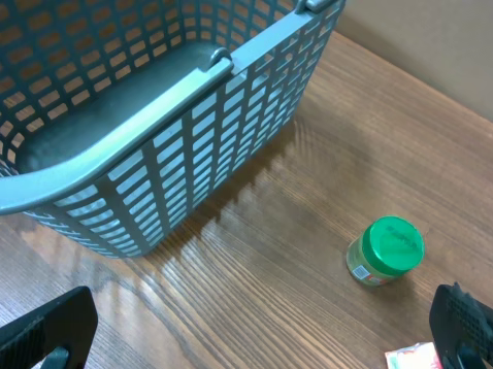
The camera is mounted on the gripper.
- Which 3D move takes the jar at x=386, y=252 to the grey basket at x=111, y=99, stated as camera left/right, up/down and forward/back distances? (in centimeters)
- left: 36.9 centimeters, up: 20.6 centimeters, forward: 13.2 centimeters
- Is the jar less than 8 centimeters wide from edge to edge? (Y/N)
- Y
